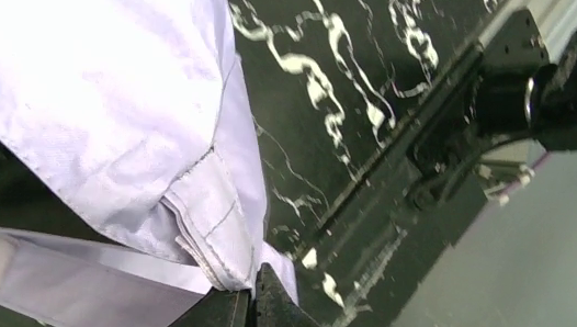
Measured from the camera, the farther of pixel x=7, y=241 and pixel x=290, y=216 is pixel x=290, y=216.
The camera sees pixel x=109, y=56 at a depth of 4.1 inches.
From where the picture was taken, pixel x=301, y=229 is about 14.5 inches away.
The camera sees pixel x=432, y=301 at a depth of 17.9 inches.
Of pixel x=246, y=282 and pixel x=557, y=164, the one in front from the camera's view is pixel x=246, y=282.
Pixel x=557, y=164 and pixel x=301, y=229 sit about 13.4 inches from each other.
